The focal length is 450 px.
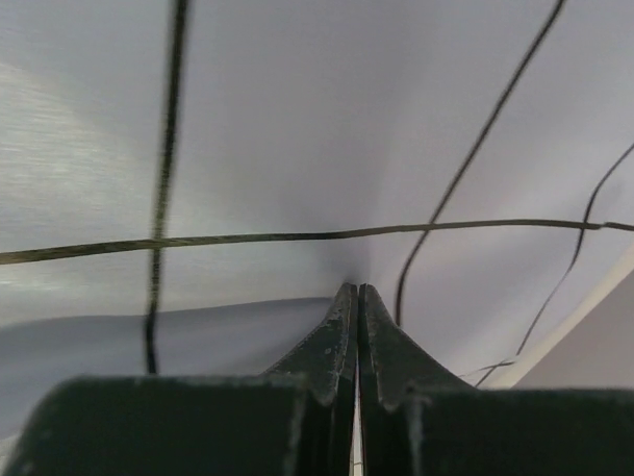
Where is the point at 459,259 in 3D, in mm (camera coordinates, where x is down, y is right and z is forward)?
(8, 53, 163)

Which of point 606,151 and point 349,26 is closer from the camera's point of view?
point 349,26

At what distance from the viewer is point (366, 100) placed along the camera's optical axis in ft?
0.331

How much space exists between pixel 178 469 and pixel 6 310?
92mm

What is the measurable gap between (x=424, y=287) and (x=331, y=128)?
8.7cm

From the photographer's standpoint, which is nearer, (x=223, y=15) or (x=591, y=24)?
(x=223, y=15)

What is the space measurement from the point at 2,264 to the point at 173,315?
41 millimetres

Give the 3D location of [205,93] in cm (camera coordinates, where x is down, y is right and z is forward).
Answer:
(-2.7, -2.1, 8.6)

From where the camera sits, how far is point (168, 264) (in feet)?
0.365

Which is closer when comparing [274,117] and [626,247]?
[274,117]

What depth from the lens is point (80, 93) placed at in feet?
0.256

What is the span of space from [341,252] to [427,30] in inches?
2.55

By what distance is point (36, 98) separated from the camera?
0.076 meters

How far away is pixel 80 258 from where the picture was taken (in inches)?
3.95

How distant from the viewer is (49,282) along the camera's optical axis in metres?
0.102

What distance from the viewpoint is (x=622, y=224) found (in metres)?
0.202

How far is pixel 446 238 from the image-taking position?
150mm

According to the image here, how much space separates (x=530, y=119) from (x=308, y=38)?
7.6 cm

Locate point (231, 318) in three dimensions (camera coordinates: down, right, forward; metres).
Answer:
(0.023, -0.024, 0.134)

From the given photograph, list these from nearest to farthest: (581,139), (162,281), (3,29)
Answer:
(3,29)
(162,281)
(581,139)

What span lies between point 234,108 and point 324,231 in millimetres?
45

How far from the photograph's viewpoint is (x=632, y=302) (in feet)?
1.059

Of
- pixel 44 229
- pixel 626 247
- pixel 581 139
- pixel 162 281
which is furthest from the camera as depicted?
pixel 626 247
